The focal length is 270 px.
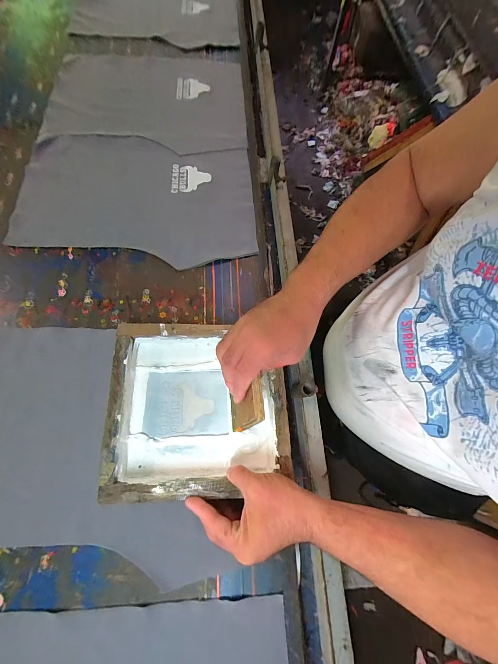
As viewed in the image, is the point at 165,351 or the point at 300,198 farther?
the point at 300,198

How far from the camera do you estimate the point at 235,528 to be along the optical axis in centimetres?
31.7

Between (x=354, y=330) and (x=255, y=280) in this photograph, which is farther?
(x=255, y=280)

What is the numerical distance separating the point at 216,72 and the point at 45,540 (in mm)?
1052

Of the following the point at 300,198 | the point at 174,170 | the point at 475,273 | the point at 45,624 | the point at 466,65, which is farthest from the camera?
the point at 300,198

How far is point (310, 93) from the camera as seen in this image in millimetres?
2138

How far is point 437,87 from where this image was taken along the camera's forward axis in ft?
3.210

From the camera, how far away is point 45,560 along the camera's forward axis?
0.361 metres

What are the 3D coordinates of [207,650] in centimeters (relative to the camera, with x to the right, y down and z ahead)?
(-5.1, 39.1, 33.6)

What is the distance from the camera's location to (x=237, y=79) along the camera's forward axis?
73.8 cm

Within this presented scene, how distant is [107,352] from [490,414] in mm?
499

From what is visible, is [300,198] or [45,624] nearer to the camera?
[45,624]

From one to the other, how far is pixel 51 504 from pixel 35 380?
0.613 ft

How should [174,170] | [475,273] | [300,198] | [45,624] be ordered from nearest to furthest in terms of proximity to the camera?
[475,273]
[45,624]
[174,170]
[300,198]

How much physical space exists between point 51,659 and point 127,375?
34.2cm

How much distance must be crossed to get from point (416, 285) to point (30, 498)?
0.582 m

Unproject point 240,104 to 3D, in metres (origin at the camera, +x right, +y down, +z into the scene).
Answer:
(-0.022, -0.579, 0.697)

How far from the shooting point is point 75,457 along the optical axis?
0.413 meters

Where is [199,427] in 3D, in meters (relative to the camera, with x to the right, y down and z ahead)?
(-0.077, 0.148, 0.425)

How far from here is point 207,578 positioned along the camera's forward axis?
35.9 centimetres

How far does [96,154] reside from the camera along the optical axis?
0.608 metres

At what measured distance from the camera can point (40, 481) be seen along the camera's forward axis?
1.294ft

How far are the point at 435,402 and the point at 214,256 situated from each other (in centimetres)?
41.6
